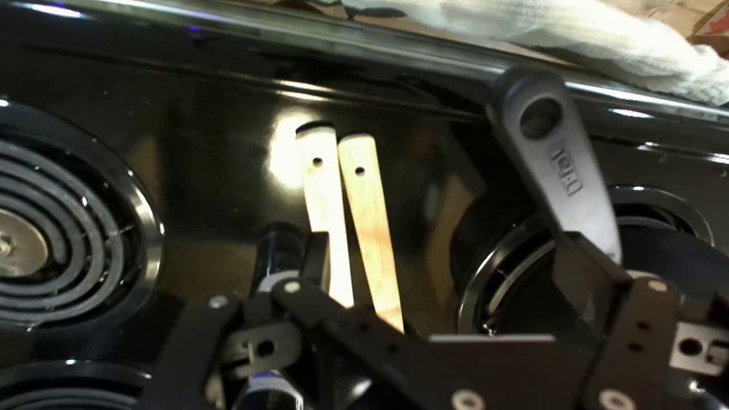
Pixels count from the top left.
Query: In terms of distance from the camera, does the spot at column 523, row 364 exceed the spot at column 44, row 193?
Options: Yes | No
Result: No
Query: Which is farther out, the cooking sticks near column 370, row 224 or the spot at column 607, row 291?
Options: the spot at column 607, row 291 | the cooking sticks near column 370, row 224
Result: the cooking sticks near column 370, row 224
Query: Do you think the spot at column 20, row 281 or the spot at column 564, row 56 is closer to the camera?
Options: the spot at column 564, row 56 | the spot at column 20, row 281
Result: the spot at column 20, row 281
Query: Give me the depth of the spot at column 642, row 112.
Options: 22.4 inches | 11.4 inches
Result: 11.4 inches
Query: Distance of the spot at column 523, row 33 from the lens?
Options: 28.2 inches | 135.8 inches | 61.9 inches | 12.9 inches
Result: 12.9 inches
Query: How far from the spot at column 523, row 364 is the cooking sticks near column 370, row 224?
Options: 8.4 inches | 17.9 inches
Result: 8.4 inches
